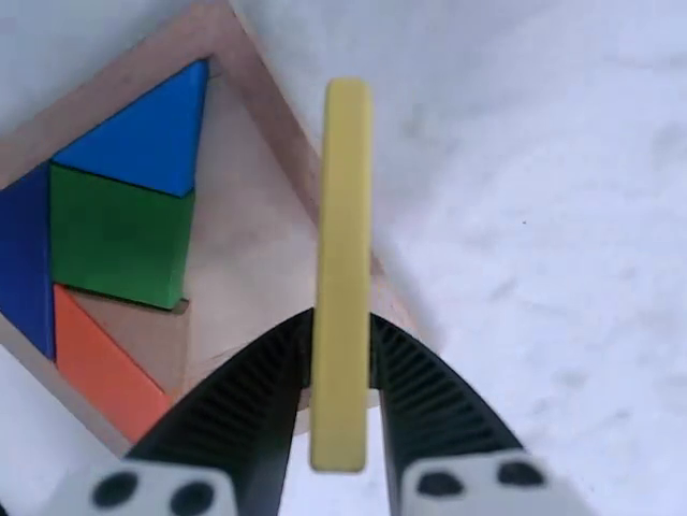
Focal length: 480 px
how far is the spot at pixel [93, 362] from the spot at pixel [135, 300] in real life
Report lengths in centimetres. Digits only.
3.0

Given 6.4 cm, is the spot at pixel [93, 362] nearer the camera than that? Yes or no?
No

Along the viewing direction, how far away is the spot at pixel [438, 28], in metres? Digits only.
0.117

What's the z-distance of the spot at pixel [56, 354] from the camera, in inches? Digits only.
6.2

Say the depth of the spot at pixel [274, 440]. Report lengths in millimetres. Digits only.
94

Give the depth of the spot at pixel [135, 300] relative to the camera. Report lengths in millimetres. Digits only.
146

